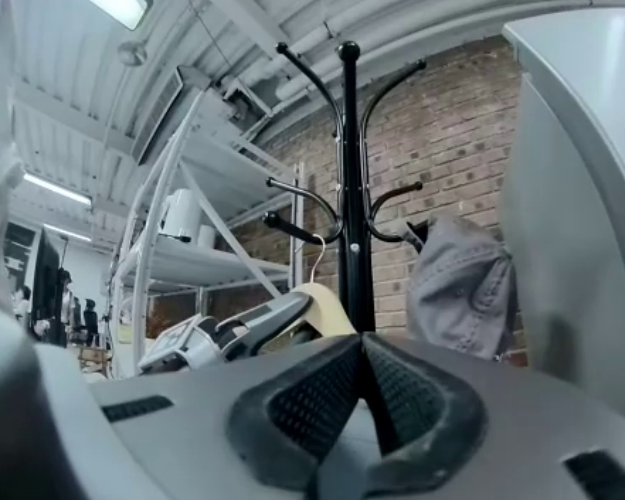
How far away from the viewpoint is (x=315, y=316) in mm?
237

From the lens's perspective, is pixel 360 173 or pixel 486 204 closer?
pixel 360 173

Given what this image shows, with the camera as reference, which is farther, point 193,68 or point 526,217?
point 193,68

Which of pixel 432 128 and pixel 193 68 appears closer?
pixel 432 128

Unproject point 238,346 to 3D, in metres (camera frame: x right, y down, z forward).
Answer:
(-0.072, 0.092, 0.200)

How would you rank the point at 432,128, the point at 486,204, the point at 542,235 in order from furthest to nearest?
the point at 432,128
the point at 486,204
the point at 542,235

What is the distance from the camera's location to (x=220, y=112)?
4.601 ft

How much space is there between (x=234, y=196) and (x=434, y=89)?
1240mm

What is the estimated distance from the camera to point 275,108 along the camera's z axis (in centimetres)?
131.4

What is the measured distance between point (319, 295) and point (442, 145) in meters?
0.861

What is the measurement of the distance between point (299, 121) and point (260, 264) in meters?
1.157

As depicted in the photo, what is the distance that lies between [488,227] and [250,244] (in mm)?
1337

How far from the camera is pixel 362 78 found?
1104 mm

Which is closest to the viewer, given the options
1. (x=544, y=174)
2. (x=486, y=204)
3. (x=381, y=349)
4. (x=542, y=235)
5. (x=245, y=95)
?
(x=381, y=349)

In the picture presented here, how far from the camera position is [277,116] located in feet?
5.174

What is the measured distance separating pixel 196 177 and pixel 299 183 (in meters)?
0.540

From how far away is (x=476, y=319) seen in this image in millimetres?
170

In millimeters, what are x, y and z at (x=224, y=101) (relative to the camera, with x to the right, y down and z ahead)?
(-671, -1031, 1326)

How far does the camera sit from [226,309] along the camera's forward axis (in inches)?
58.67

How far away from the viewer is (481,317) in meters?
0.168

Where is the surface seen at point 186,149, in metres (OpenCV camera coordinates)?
(-0.555, -0.412, 0.831)

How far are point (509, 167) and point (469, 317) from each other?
374 mm

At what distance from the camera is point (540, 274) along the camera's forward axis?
0.258 metres
